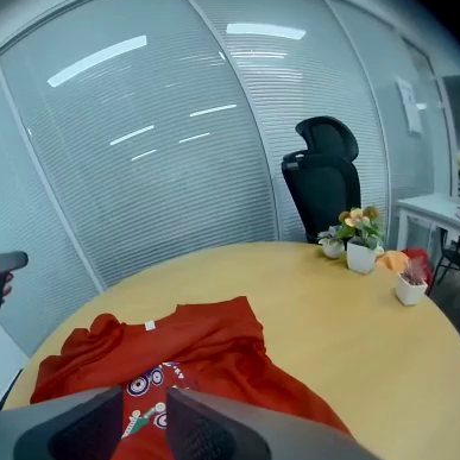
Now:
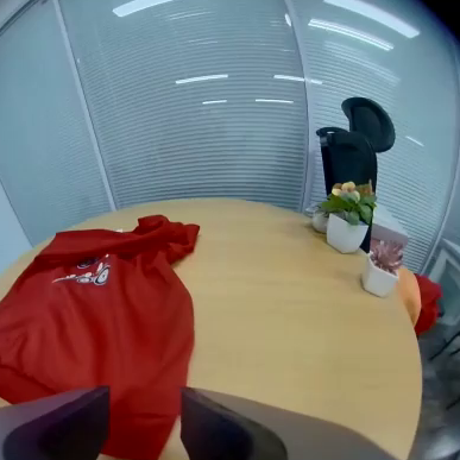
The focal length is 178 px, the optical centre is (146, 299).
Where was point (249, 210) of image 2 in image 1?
[255, 254]
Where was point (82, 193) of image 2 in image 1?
[57, 270]
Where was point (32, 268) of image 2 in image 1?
hidden
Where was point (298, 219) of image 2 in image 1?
[305, 250]
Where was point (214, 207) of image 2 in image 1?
[218, 259]
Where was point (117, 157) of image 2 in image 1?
[88, 226]
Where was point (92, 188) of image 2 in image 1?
[66, 263]
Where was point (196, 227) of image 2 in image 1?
[244, 299]
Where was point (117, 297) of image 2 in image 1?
hidden
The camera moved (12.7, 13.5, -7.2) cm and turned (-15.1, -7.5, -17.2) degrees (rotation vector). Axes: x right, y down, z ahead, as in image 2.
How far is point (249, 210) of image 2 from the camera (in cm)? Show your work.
In image 1: (255, 254)
Lens distortion: too large to triangulate
Estimated depth ≈ 49.0 cm
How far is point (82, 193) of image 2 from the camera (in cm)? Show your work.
In image 1: (57, 270)
Lens distortion: too large to triangulate
Estimated depth ≈ 106.3 cm
